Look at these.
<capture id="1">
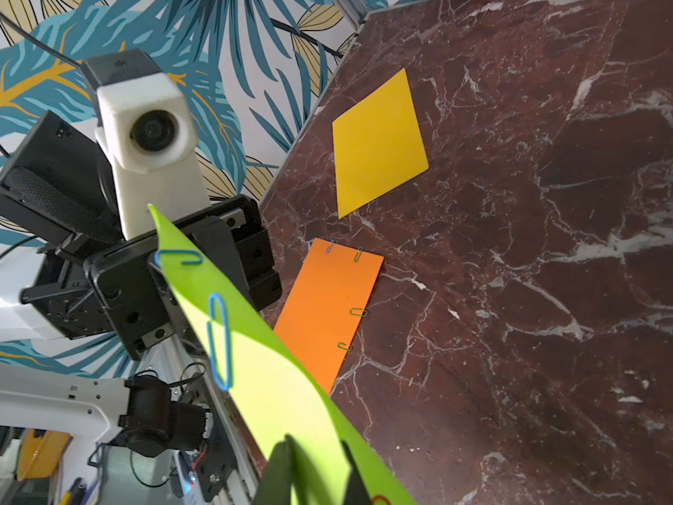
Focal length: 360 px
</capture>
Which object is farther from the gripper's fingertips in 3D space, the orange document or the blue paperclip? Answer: orange document
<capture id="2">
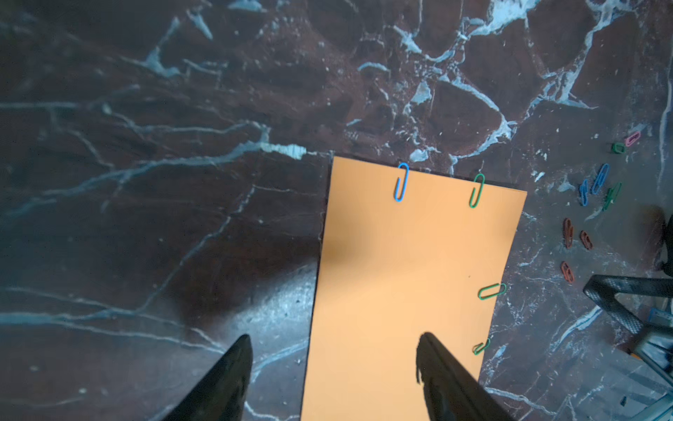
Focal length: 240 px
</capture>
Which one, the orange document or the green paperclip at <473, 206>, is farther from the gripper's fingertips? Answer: green paperclip
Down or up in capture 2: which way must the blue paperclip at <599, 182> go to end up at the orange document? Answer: down
